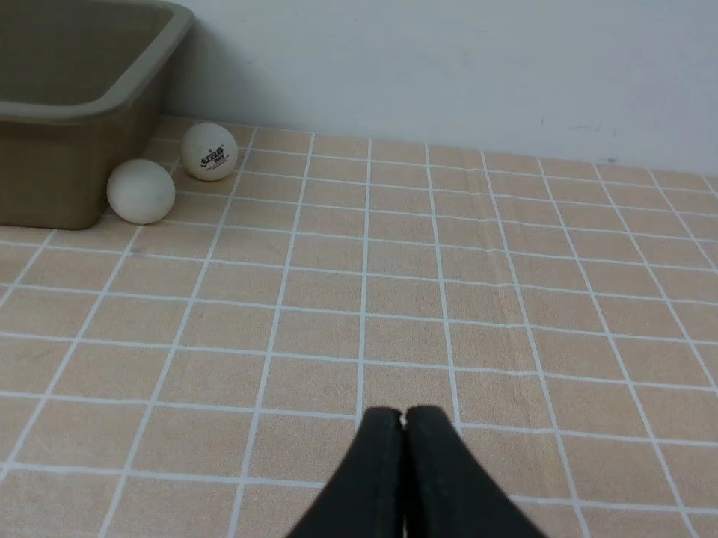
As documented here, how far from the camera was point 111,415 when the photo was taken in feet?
1.013

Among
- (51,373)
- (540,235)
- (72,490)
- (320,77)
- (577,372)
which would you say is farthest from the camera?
(320,77)

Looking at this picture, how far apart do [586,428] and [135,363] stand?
0.222 meters

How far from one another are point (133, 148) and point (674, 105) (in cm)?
42.3

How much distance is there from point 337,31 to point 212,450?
0.362m

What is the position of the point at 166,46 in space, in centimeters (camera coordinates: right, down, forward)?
(-12.5, -14.5, 45.0)

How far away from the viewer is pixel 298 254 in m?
0.428

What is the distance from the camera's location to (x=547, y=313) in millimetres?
399

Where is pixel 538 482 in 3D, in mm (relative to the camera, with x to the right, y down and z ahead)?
(79, 94, 296)

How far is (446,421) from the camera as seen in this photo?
10.7 cm

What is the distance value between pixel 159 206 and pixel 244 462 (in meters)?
0.195

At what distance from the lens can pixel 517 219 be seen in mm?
490

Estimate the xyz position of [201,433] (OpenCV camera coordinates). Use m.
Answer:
(-0.070, 0.074, 0.304)

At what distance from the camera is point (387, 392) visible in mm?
334

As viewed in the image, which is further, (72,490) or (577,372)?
(577,372)

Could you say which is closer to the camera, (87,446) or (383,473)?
(383,473)

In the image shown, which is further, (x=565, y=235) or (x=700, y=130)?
(x=700, y=130)

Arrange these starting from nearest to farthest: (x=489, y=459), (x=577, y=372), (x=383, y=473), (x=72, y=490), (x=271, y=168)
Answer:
1. (x=383, y=473)
2. (x=72, y=490)
3. (x=489, y=459)
4. (x=577, y=372)
5. (x=271, y=168)

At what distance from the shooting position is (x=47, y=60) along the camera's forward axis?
54.1 centimetres

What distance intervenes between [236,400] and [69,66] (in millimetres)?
353

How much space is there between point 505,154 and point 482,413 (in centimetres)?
31.4

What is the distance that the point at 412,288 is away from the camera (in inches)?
16.04

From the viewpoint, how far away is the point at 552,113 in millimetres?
563
